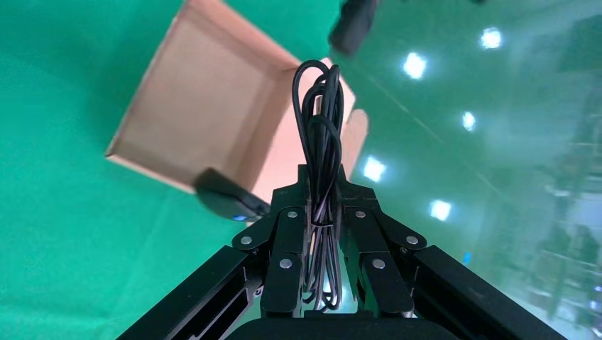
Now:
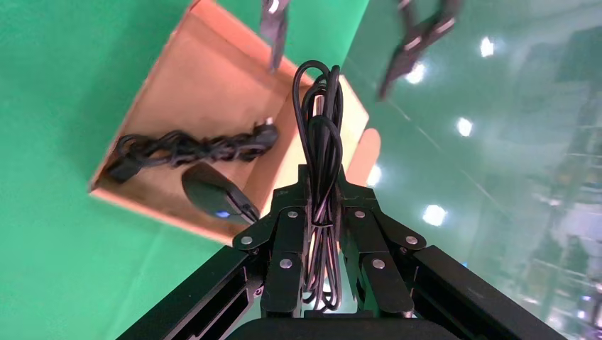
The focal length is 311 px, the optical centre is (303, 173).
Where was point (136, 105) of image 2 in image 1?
[143, 84]
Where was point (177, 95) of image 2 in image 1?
[178, 77]
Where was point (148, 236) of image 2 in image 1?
[155, 202]
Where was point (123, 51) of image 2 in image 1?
[130, 37]
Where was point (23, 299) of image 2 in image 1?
[49, 252]
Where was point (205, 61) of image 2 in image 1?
[203, 47]
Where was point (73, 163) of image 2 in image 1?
[89, 135]
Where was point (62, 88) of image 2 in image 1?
[79, 69]
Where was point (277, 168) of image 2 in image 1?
[270, 142]
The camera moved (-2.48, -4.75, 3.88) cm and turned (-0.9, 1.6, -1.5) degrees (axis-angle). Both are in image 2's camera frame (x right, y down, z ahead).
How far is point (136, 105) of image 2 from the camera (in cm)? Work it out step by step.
Same point in image 1: (143, 84)
Lens distortion: small
Without the rotation = (143, 84) rotated by (0.9, -1.6, 1.5) degrees = (134, 73)
Shift in y = 73 - 105 = -32 px
Pixels from centre = 73 - 173 = -100 px
Depth = (focal length * move down - pixels from centre * move ahead) / shift = (311 * (-4.75) - (-100) * 3.88) / (-32) = (-1477.25 - (-388)) / (-32) = -1089.25 / (-32) = 34.0 cm
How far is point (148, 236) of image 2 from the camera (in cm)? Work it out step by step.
Same point in image 1: (155, 202)
Lens distortion: small
Without the rotation = (155, 202) rotated by (0.9, -1.6, 1.5) degrees = (144, 193)
Shift in y = 193 - 236 = -43 px
Pixels from centre = 193 - 173 = 20 px
Depth = (focal length * move down - pixels from centre * move ahead) / shift = (311 * (-4.75) - 20 * 3.88) / (-43) = (-1477.25 - 77.6) / (-43) = -1554.85 / (-43) = 36.2 cm
